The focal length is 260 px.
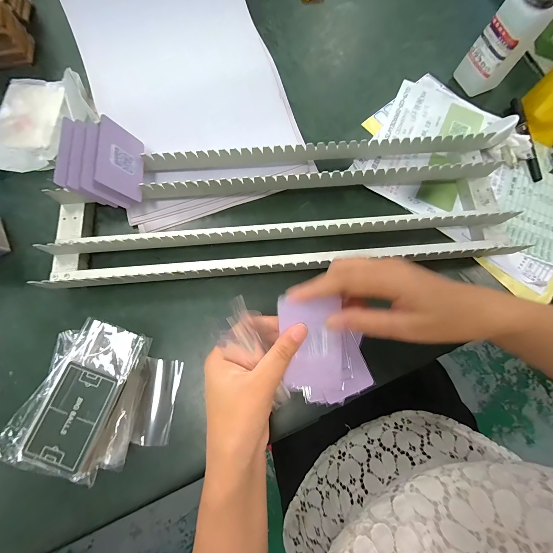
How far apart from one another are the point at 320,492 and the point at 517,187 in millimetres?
500

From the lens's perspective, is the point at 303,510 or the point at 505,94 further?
the point at 505,94

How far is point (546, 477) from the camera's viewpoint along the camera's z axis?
0.20 meters

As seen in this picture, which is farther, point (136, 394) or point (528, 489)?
point (136, 394)

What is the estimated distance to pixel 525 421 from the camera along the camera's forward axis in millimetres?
945

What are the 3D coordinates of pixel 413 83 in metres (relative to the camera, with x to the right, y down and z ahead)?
(0.211, -0.299, 0.400)

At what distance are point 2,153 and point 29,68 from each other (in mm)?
185

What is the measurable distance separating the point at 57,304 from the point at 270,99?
1.298 ft

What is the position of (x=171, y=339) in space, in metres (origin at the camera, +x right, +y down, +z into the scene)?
(-0.125, 0.075, 0.309)

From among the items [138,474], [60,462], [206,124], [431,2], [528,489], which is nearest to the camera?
[528,489]

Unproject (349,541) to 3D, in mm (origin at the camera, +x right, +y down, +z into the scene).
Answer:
(59, 214, 209)

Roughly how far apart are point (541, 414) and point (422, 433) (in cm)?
99.3

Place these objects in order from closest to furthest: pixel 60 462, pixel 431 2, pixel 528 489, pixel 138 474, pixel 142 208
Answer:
1. pixel 528 489
2. pixel 60 462
3. pixel 138 474
4. pixel 142 208
5. pixel 431 2

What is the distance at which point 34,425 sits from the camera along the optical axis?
0.782 ft

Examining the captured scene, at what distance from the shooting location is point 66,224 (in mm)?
322

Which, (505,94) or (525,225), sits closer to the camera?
(525,225)

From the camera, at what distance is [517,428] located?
942mm

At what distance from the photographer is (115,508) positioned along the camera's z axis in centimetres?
26.6

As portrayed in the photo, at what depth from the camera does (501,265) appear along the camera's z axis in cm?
33.4

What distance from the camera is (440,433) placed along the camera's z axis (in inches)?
13.73

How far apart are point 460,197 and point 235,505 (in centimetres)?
43.2

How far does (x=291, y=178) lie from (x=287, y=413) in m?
0.28

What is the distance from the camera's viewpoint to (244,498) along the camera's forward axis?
0.665ft
